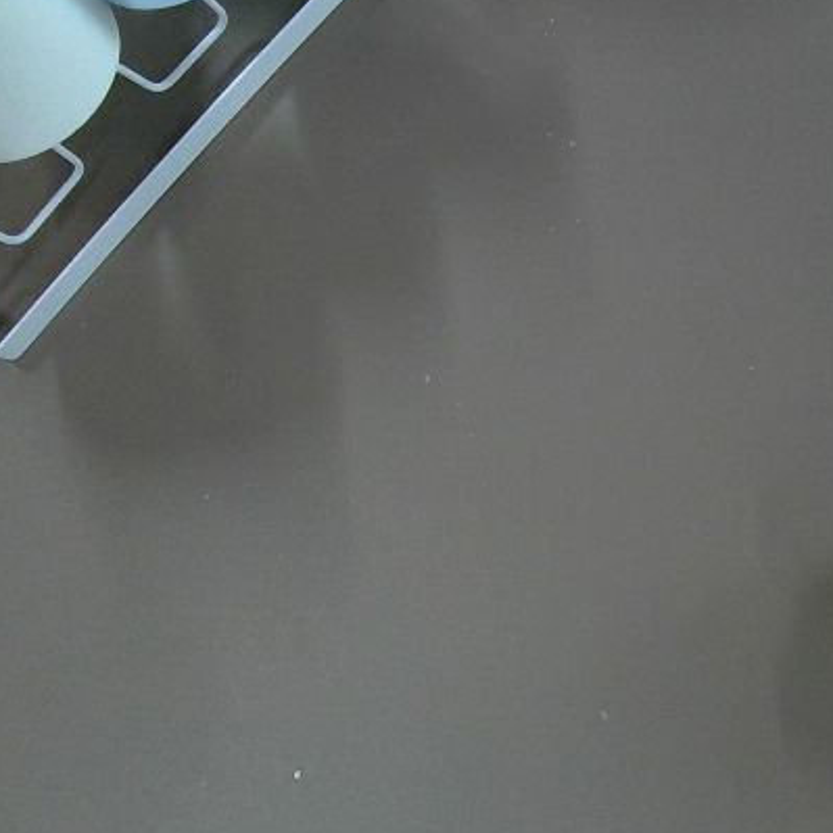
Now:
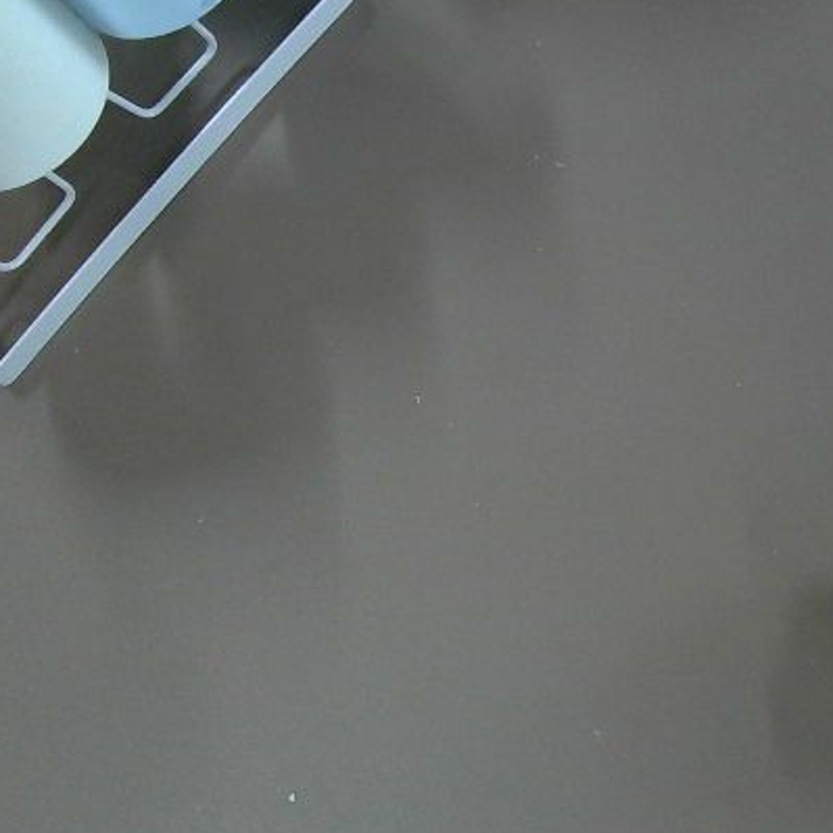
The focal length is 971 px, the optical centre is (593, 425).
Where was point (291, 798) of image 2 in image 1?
[295, 775]
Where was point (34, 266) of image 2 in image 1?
[42, 239]
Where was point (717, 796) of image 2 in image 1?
[724, 779]
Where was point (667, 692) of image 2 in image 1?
[675, 674]
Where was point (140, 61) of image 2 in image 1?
[151, 34]
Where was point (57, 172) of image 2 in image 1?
[65, 144]
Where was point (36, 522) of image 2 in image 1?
[42, 498]
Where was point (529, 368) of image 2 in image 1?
[540, 348]
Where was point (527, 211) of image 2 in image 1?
[539, 190]
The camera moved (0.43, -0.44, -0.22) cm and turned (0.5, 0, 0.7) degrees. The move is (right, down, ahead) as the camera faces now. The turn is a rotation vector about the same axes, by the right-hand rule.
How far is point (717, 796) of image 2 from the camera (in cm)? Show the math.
Same point in image 1: (724, 779)
Lens distortion: small
With the camera's turn undone = (724, 779) rotated by (-0.5, 0, -0.7) degrees = (729, 787)
Shift in x = 729 - 717 = 12 px
Pixels from centre = 729 - 593 = 136 px
Depth = (focal length * move right - pixels from centre * move ahead) / shift = (971 * 0.43 - 136 * (-0.22)) / 12 = (417.53 - (-29.92)) / 12 = 447.45 / 12 = 37.3 cm
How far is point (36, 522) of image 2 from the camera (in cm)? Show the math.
Same point in image 1: (42, 498)
Lens distortion: small
With the camera's turn undone = (42, 498) rotated by (-0.5, 0, -0.7) degrees = (43, 513)
Shift in y = 513 - 522 = -9 px, too small to triangulate
Depth by eye ~ 40.9 cm
